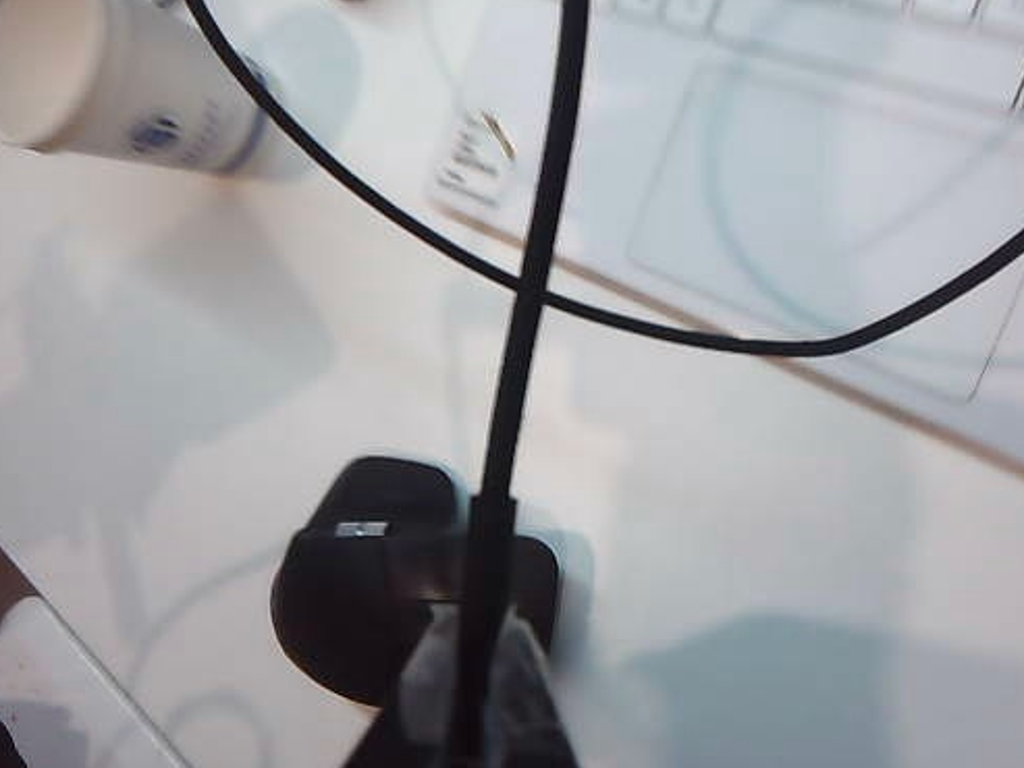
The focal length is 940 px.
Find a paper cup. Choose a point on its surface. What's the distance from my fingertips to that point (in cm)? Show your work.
Where the fingertips would meet: at (474, 638), depth ≈ 9.6 cm
Paper cup: at (90, 71), depth ≈ 33.2 cm
Forward = object depth - fingertip depth = 33.2 - 9.6 = 23.6 cm
Right of the fingertips ≈ -15.6 cm
Down from the fingertips ≈ -10.7 cm
Straight-line distance = √(forward² + right² + down²) = √(23.6² + (-15.6)² + (-10.7)²) = 30.2 cm
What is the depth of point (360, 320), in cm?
37.9
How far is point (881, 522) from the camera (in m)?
0.267
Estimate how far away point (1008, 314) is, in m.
0.252
